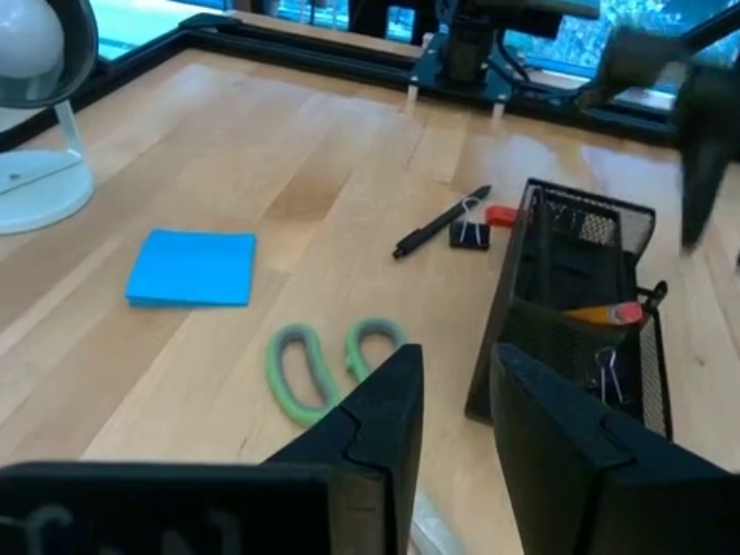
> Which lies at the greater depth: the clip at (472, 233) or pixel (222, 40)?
Pixel (222, 40)
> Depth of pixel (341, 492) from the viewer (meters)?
0.036 meters
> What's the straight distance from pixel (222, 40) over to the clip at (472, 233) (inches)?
18.4 inches
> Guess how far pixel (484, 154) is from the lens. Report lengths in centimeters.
53.2 centimeters
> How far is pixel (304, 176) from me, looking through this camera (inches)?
18.5 inches
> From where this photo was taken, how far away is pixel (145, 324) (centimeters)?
32.5 centimeters
